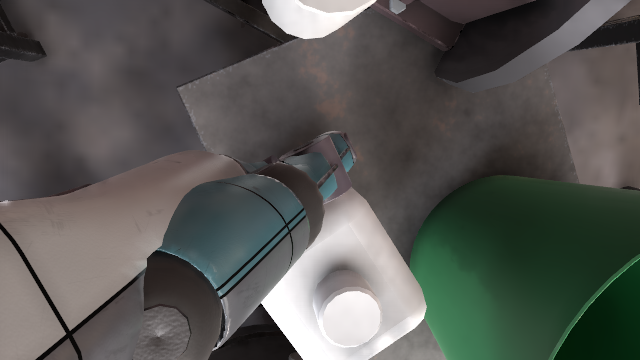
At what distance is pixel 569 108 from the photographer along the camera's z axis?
4.415 ft

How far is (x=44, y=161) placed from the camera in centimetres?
115.0

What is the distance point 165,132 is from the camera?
1.18 meters

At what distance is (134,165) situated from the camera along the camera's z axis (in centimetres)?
118.5

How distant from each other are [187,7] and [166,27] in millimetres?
73

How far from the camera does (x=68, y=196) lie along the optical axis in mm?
91

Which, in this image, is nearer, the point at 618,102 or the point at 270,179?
the point at 270,179

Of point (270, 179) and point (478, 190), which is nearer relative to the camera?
point (270, 179)

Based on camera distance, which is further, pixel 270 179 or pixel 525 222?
pixel 525 222

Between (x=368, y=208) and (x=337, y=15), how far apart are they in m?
0.13

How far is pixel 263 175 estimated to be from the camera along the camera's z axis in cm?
13.6

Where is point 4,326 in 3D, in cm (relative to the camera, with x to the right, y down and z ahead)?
(-4.5, 2.1, 6.4)

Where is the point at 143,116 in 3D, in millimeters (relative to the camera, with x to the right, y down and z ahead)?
(-456, -164, 1166)

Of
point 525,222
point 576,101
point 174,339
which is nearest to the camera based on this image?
point 174,339

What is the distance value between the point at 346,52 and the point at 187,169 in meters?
0.39

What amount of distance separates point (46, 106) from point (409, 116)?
1003 millimetres

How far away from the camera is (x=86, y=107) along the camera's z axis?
3.745ft

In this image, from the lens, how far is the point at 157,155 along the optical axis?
119.0cm

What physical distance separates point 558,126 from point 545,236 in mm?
264

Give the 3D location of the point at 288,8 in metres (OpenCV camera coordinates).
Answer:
(-0.023, -0.124, 0.327)

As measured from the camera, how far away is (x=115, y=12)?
3.648 feet

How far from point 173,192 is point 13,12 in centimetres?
125.8

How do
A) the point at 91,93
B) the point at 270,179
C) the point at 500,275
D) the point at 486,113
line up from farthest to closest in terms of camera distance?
the point at 91,93
the point at 486,113
the point at 500,275
the point at 270,179
